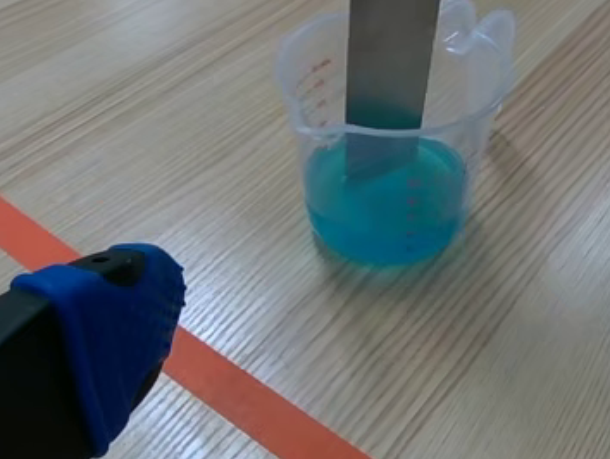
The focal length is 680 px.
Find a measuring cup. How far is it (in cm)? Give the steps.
Location: (392, 214)
Endpoints: (298, 148), (489, 121)
Span in the image = sqrt((489 - 298)**2 + (148 - 121)**2) = 193 px
Real span ~ 7.5 cm
Depth = focal length * real span / span in the image = 680 * 7.5 / 193 = 26.4 cm
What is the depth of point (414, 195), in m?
0.271
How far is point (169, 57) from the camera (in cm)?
42.1
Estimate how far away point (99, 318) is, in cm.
8.9
